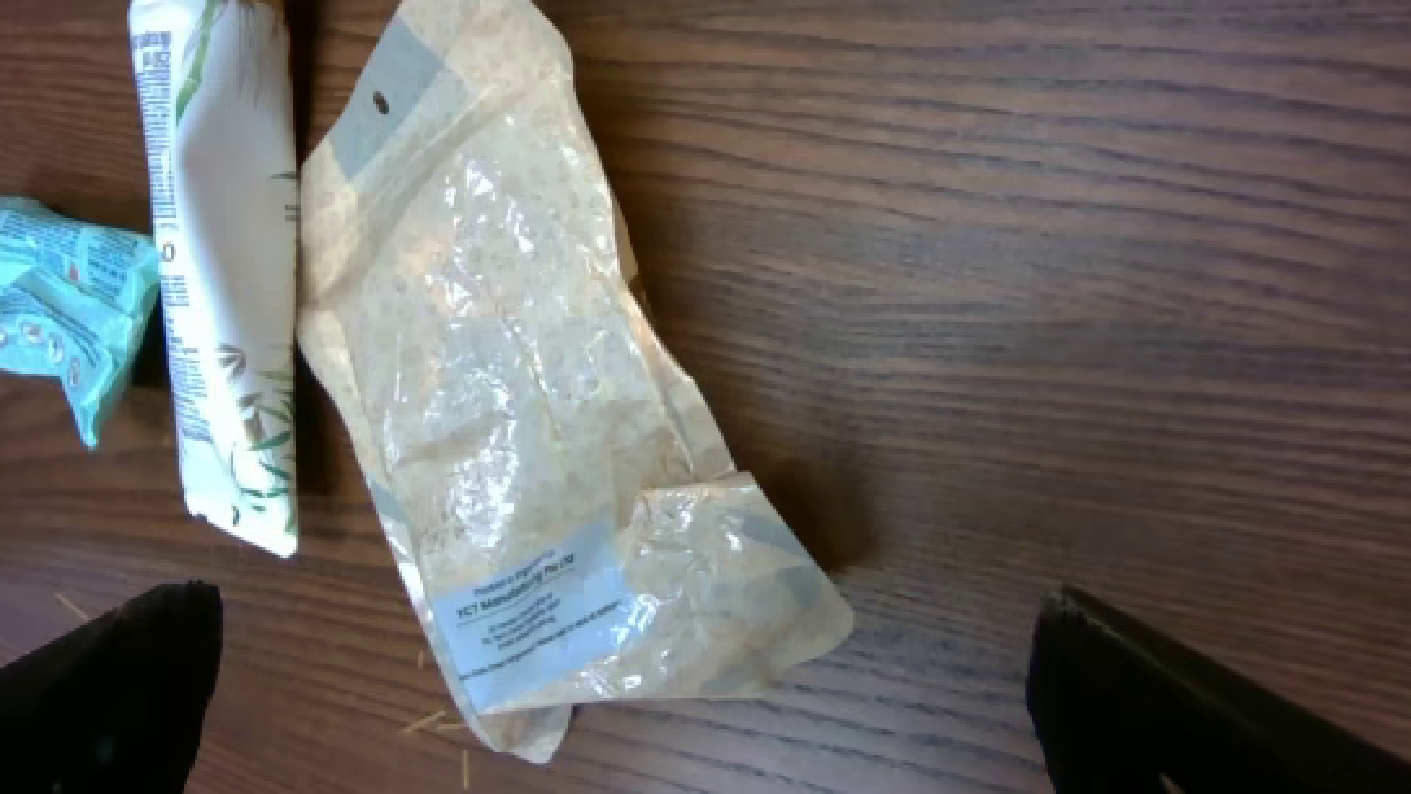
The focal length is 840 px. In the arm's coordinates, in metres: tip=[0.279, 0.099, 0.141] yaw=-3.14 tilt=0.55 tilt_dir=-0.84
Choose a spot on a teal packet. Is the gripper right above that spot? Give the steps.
Teal packet: pixel (50, 284)
Where the gripper would land: (827, 436)
Offset right in the picture ≈ -0.298 m
Offset up in the picture ≈ 0.042 m
Picture right, in the arm's axes = (cos(yaw), sin(yaw)) = (cos(-3.14), sin(-3.14)) = (-1.000, -0.002)
Picture up, in the arm's axes = (-sin(yaw), cos(yaw)) = (0.002, -1.000)
Move = offset right × picture right + offset up × picture up = -0.298 × (-1.000, -0.002) + 0.042 × (0.002, -1.000) = (0.298, -0.041) m
New position = tip + move = (0.279, 0.099) + (0.298, -0.041) = (0.577, 0.058) m
Distance to move = √(0.298² + (-0.041)²) = 0.301 m
Lined up (within 0.02 m)? 0.301 ≥ 0.02, so no
